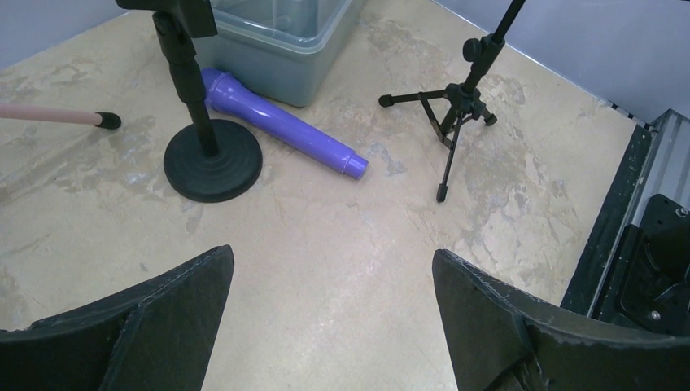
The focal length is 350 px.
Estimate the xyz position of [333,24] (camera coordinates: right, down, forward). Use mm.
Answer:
(-18, -195, 394)

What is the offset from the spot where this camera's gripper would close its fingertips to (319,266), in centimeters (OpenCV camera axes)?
(-2.5, 5.0, 22.7)

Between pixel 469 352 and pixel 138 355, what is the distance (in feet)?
0.290

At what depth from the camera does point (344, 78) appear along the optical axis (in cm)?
51.2

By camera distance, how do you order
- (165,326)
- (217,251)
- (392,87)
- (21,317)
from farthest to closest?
(392,87), (21,317), (217,251), (165,326)

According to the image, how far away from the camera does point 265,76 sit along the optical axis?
0.426 m

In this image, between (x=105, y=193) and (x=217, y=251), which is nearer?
(x=217, y=251)

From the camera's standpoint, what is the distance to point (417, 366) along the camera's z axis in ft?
1.125

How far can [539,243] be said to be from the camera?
42.9cm

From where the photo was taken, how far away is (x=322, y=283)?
368mm

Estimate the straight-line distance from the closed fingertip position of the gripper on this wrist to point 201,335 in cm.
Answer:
5.7

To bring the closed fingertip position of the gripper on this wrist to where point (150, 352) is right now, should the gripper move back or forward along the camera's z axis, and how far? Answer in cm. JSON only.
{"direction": "back", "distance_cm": 6.2}

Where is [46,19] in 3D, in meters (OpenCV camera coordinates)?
(-0.386, -0.227, 0.444)

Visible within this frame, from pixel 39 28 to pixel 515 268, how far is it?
2.168ft

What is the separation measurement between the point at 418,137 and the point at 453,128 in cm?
4.9

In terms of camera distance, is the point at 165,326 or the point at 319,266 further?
the point at 319,266

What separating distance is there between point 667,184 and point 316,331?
53.8 centimetres

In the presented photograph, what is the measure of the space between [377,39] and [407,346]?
1.497 ft

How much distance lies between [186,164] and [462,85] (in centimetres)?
32.4

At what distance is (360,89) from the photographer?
506 mm

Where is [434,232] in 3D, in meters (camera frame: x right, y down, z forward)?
(0.100, 0.042, 0.415)

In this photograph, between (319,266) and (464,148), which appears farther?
(464,148)

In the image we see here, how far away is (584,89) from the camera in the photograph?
605mm

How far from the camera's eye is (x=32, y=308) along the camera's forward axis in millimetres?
318

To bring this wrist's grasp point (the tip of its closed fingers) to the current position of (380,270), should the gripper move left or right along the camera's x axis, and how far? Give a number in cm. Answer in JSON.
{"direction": "right", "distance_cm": 4.1}

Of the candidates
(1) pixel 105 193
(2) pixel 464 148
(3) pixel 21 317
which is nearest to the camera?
(3) pixel 21 317

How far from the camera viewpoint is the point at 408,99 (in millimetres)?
467
